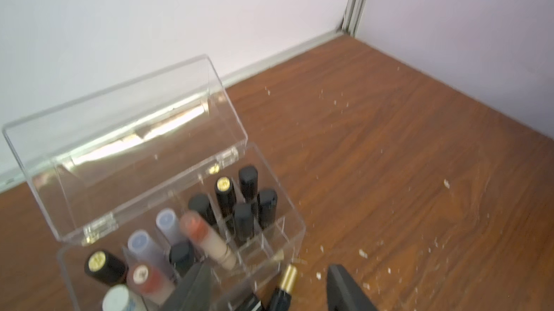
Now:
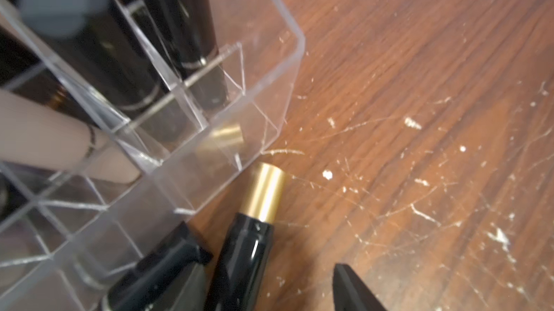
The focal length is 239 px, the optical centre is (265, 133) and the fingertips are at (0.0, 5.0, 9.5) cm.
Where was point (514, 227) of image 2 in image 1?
out of view
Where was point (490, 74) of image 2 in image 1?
[405, 231]
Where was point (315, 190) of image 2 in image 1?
[312, 283]
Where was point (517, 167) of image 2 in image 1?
[419, 285]
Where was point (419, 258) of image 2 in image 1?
out of view
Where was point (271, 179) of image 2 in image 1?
[291, 272]
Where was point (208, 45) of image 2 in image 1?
[272, 220]
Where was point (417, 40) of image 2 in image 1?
[367, 209]
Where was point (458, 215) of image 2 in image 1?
[385, 306]
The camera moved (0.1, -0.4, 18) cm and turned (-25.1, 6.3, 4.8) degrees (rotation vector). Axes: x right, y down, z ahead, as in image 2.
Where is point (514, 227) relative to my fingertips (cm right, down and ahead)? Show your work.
Same point in image 1: out of view, so can't triangulate
Estimated depth ≈ 12.4 cm
Right of the camera ≈ 13.0 cm
Down from the camera ≈ 4.5 cm
Offset = (right, down, depth) - fingertips = (13.0, 4.5, 12.4) - (0.0, 5.0, 9.5) = (13.0, -0.5, 2.9) cm
Between the fingers? no
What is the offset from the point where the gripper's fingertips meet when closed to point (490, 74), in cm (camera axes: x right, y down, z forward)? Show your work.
Same point in image 1: (405, 231)
Lens distortion: small
Corrected for the turn = (405, 231) rotated by (25.1, -6.3, -4.8) degrees = (367, 110)
Disparity in x = 367 - 490 = -123 px
Pixels from centre = 367 - 265 = 102 px
Depth = (focal length · move right - pixels from centre · move ahead) / disparity = (239 · 0.1 - 102 · 18) / (-123) = (23.9 - 1836) / (-123) = -1812.1 / (-123) = 14.7 cm
Right of the camera ≈ 13.8 cm
Down from the camera ≈ -3.5 cm
Offset = (right, down, depth) - fingertips = (13.8, -3.5, 14.7) - (0.0, 5.0, 9.5) = (13.8, -8.5, 5.2) cm
Between the fingers? no
